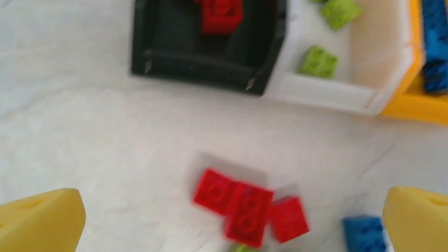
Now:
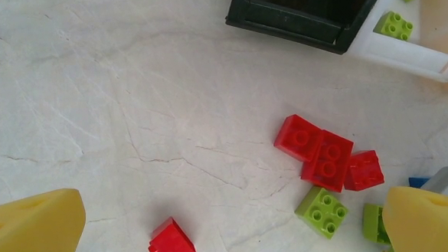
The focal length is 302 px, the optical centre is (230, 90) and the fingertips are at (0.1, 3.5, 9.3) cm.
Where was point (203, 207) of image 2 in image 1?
out of view
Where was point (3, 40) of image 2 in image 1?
out of view
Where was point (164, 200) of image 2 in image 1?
out of view
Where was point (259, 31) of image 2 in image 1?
[168, 80]
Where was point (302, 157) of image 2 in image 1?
[218, 213]
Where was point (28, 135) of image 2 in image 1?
out of view
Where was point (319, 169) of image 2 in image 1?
[237, 224]
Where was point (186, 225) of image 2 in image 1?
out of view
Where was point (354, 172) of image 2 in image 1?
[277, 223]
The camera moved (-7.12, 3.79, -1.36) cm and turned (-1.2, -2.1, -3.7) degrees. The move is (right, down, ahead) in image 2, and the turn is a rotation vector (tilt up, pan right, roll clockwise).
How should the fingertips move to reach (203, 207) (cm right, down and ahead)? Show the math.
Match in image 1: out of view, so can't triangulate
Depth ~ 25.8 cm
Right of the camera = (x - centre x) * depth / focal length = (203 - 230) * 25.8 / 302 = -2.3 cm
Down from the camera = (y - centre y) * depth / focal length = (207 - 90) * 25.8 / 302 = 10.0 cm
Offset = (right, down, depth) - fingertips = (-2.3, 10.0, 25.8) - (0.1, 3.5, 9.3) = (-2.4, 6.5, 16.5) cm
Between the fingers? no
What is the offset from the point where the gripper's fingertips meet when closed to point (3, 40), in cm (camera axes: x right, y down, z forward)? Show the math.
Match in image 1: out of view, so can't triangulate
Depth ~ 25.4 cm
Right of the camera ~ -19.4 cm
Down from the camera ~ -4.2 cm
Offset = (right, down, depth) - fingertips = (-19.4, -4.2, 25.4) - (0.1, 3.5, 9.3) = (-19.5, -7.7, 16.1) cm
Between the fingers? no
